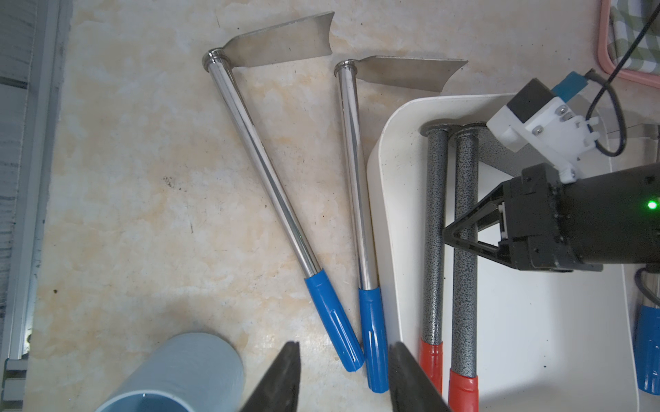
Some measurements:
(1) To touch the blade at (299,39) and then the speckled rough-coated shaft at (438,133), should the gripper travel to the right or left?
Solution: right
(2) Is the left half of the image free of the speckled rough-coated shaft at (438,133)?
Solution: yes
